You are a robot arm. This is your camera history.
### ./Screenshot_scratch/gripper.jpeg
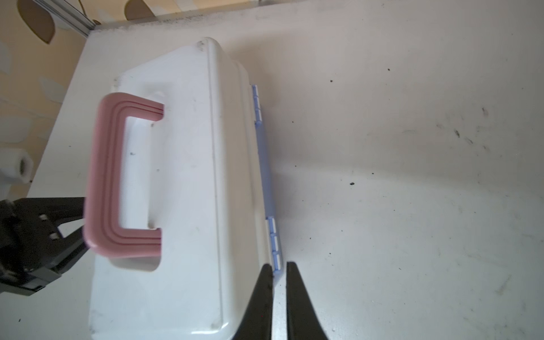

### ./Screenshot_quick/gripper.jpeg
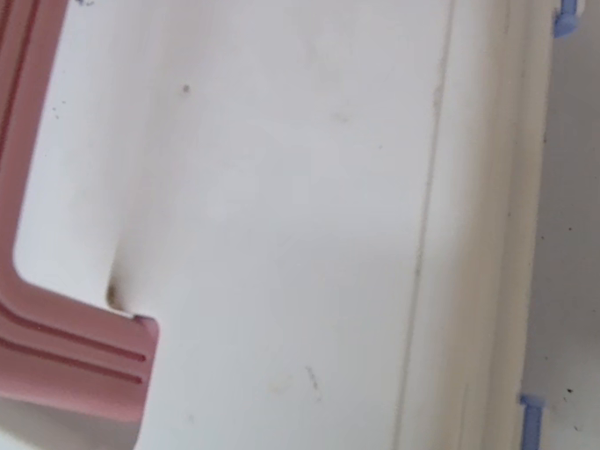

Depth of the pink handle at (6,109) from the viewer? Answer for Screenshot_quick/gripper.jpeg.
11.4 cm.
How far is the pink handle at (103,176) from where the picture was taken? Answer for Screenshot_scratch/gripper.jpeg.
14.0 cm.
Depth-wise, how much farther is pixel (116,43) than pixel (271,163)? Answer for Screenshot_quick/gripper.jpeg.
3.0 cm.
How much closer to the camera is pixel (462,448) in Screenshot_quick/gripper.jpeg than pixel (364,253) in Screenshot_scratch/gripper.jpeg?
12.3 cm.
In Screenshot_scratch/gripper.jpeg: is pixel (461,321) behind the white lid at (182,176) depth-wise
Yes.
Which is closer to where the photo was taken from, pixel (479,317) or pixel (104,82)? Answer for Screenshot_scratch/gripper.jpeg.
Pixel (479,317).
